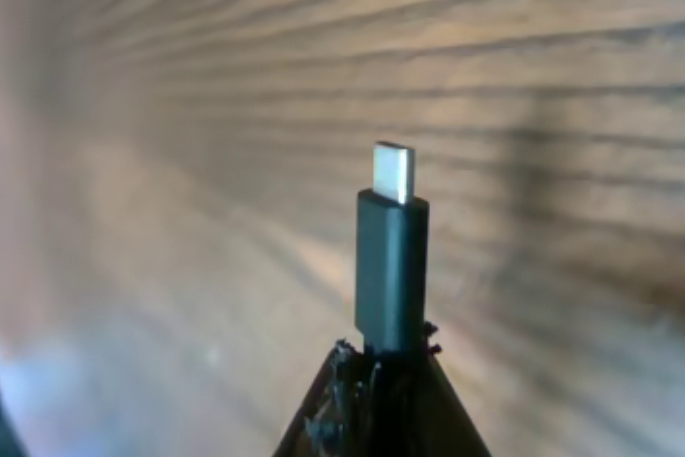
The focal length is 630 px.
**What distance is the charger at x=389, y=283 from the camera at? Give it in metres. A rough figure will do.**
0.09

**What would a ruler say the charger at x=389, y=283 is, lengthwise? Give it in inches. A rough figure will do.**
1

